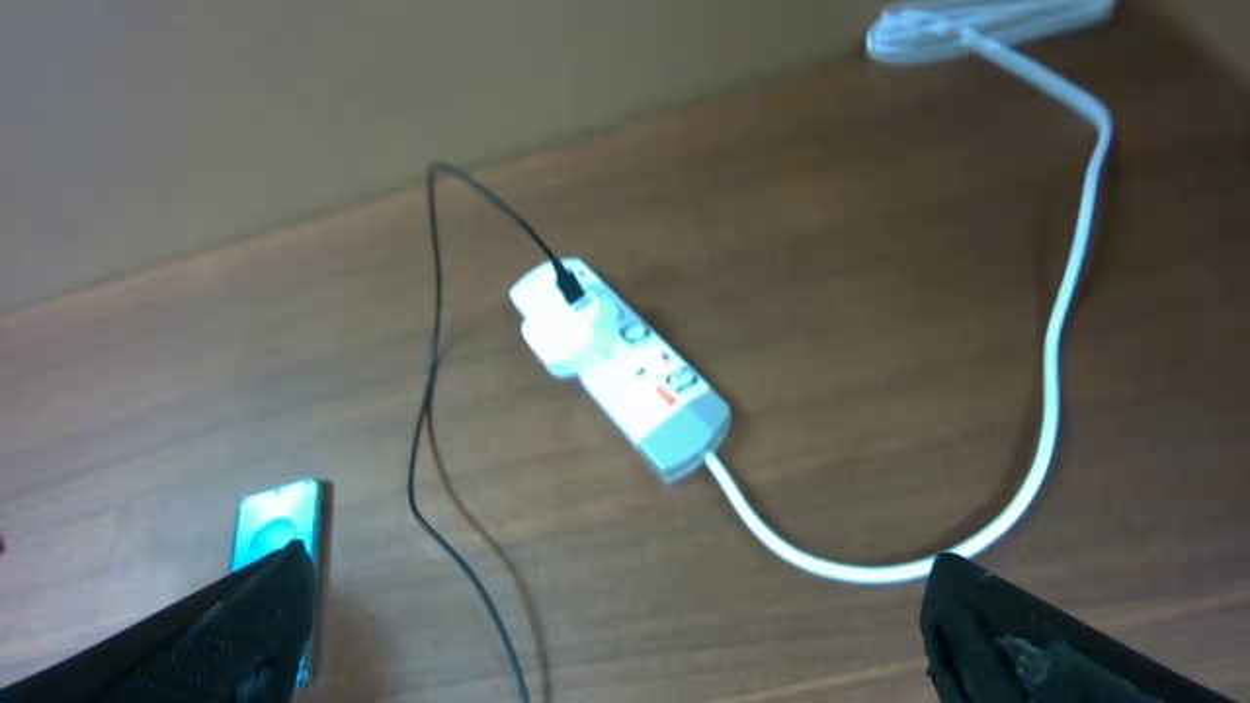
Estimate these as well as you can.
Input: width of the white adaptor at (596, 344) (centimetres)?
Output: 6.9 centimetres.
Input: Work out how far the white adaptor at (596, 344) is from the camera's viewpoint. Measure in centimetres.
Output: 45.4 centimetres.
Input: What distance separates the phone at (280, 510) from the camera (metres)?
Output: 0.475 metres.
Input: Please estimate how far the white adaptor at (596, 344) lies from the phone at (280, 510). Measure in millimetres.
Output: 271 millimetres.
